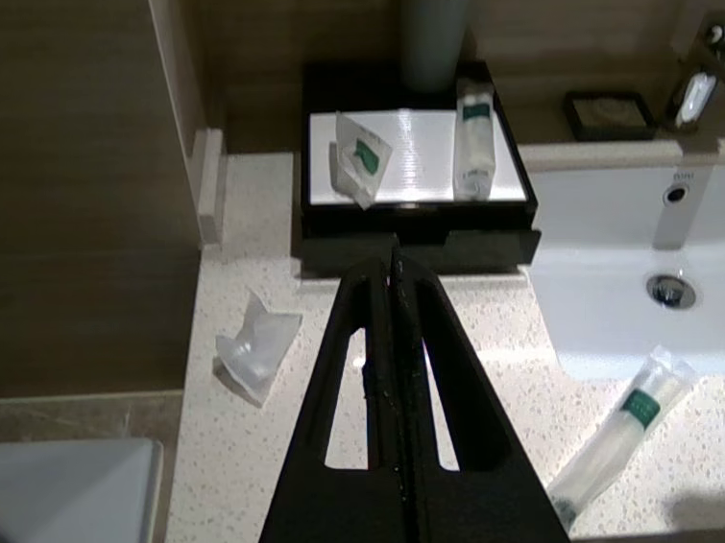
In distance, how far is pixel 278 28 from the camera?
0.714 m

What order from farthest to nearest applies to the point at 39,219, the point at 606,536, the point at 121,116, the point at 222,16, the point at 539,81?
the point at 539,81 → the point at 222,16 → the point at 39,219 → the point at 121,116 → the point at 606,536

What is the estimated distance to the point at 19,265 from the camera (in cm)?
60.9

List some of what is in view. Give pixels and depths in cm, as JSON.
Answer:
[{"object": "box", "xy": [418, 228], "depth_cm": 56.4}]

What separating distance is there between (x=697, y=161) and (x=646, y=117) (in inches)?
3.06

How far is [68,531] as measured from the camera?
635 millimetres

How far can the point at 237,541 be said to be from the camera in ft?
1.362

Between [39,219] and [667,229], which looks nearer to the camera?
[39,219]

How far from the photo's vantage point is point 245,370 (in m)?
0.490

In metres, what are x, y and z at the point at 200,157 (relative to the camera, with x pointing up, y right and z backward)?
(0.112, -0.162, -0.616)

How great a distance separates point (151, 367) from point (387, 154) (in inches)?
15.55

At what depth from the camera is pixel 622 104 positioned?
0.781 meters

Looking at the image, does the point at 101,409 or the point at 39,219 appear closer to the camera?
the point at 39,219

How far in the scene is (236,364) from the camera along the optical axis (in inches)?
19.29

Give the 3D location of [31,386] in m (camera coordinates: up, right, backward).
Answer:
(-0.146, -0.422, -0.762)

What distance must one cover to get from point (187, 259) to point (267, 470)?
0.256m

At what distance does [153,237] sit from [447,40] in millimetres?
357

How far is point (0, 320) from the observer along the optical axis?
666 mm
